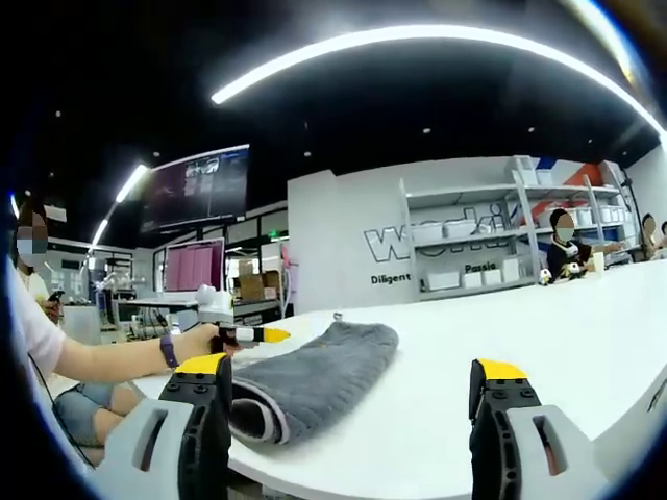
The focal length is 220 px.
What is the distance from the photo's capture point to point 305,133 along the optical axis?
2.478 m

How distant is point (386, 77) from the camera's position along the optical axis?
5.378 ft

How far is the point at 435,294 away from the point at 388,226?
113.5 cm

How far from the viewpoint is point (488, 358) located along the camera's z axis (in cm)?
27.6

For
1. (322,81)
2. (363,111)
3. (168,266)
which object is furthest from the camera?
(363,111)

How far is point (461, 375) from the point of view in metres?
0.249

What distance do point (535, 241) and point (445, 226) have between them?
114.3 centimetres

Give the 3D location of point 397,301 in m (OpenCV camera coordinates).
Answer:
(0.658, 0.533, 2.805)

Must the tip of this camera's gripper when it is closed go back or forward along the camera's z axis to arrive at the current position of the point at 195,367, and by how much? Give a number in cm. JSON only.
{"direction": "back", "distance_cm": 4.6}

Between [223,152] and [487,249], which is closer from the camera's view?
[223,152]

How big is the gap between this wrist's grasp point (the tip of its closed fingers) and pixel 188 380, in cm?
10.2

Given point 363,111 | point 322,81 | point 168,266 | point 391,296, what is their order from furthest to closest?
point 391,296 > point 363,111 > point 322,81 > point 168,266

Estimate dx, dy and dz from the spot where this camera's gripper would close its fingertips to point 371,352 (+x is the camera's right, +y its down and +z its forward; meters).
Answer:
(0.028, 0.092, 0.205)

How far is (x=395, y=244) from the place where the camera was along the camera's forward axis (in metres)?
2.877

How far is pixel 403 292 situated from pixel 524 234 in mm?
1874

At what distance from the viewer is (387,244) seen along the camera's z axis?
2899 mm

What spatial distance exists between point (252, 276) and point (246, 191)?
2.713 metres

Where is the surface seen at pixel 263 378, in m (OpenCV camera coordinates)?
(-0.101, 0.142, 0.225)

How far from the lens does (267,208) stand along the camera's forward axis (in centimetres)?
391.5

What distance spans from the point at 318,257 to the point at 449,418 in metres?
2.831

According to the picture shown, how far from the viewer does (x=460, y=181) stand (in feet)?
8.991

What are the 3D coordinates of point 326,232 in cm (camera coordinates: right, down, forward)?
(-27.3, -37.5, 295.6)

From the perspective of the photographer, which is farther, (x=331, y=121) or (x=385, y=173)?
(x=385, y=173)

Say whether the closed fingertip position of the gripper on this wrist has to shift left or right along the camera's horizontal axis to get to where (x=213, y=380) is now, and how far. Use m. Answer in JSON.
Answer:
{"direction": "left", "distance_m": 0.072}

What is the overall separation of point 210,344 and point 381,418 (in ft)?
1.049

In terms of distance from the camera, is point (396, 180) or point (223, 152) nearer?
point (223, 152)

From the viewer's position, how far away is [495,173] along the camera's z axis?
259.9 centimetres
